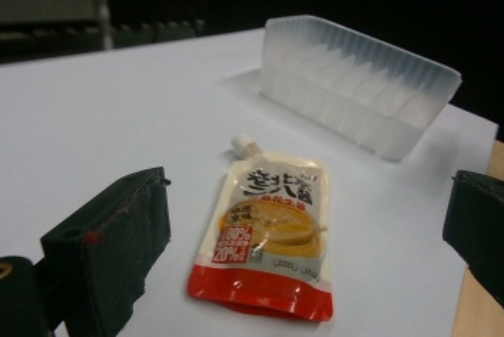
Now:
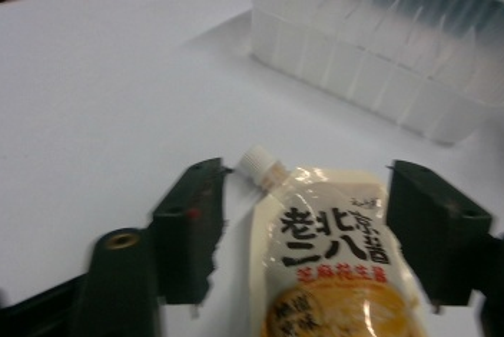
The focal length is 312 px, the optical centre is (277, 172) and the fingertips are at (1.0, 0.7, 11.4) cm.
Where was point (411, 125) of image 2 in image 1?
[367, 145]
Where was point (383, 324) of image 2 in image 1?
[292, 225]
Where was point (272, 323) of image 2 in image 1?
[228, 215]
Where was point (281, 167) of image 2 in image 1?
[256, 146]
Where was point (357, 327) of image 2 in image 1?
[275, 223]
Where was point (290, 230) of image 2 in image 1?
[253, 180]
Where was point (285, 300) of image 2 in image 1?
[238, 206]
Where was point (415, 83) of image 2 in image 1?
[365, 113]
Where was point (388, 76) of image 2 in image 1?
[347, 108]
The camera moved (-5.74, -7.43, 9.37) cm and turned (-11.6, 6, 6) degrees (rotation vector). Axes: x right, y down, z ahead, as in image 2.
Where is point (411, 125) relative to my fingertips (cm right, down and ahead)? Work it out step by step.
Match in image 1: (367, 145)
Lens distortion: small
Corrected for the turn = (367, 145) rotated by (11.6, -6, -6) degrees = (329, 73)
Disparity in x = 329 - 411 = -82 px
Pixels from centre = 329 - 277 = 52 px
Depth = (focal length * move right - pixels from centre * move ahead) / disparity = (312 * (-5.74) - 52 * 9.37) / (-82) = (-1790.88 - 487.24) / (-82) = -2278.12 / (-82) = 27.8 cm
Right of the camera = (x - centre x) * depth / focal length = (411 - 277) * 27.8 / 312 = 11.9 cm
Down from the camera = (y - centre y) * depth / focal length = (125 - 172) * 27.8 / 312 = -4.2 cm
From the fingertips = (right, down, depth) - fingertips = (11.9, -4.2, 27.8) - (1.0, 0.7, 11.4) = (10.9, -4.9, 16.4) cm
Would closing now pinch that exact spot? no
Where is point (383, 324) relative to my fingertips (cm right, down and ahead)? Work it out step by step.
Match in image 1: (292, 225)
Lens distortion: small
Corrected for the turn = (292, 225) rotated by (11.6, -6, -6) degrees = (261, 161)
Disparity in y = 161 - 324 = -163 px
Pixels from centre = 161 - 172 = -11 px
Depth = (focal length * move down - pixels from centre * move ahead) / disparity = (312 * (-7.43) - (-11) * 9.37) / (-163) = (-2318.16 - (-103.07)) / (-163) = -2215.09 / (-163) = 13.6 cm
Right of the camera = (x - centre x) * depth / focal length = (383 - 277) * 13.6 / 312 = 4.6 cm
Down from the camera = (y - centre y) * depth / focal length = (324 - 172) * 13.6 / 312 = 6.6 cm
From the fingertips = (right, down, depth) - fingertips = (4.6, 6.6, 13.6) - (1.0, 0.7, 11.4) = (3.6, 5.9, 2.2) cm
Would closing now pinch that exact spot? no
